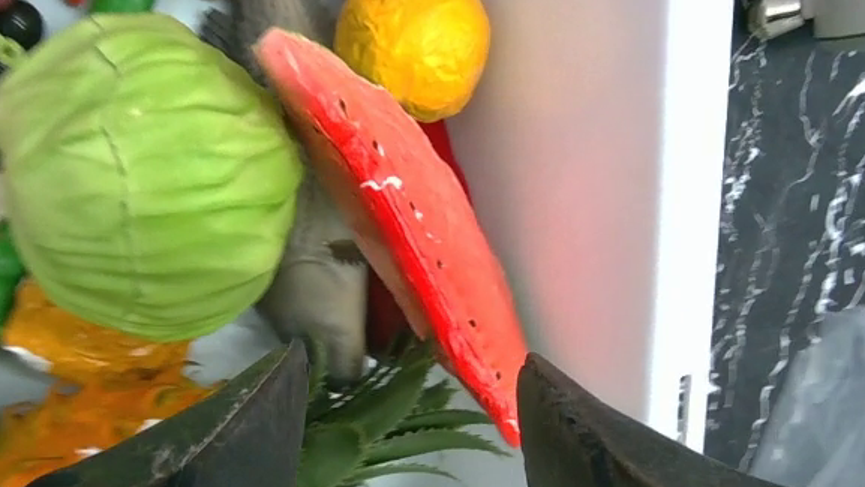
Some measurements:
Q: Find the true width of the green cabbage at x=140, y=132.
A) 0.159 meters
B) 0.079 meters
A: B) 0.079 meters
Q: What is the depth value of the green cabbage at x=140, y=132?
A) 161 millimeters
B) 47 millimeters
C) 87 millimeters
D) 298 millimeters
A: A) 161 millimeters
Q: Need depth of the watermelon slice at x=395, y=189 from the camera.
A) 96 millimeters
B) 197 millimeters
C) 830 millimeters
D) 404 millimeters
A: B) 197 millimeters
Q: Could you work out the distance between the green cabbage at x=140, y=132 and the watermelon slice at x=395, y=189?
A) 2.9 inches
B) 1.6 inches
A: A) 2.9 inches
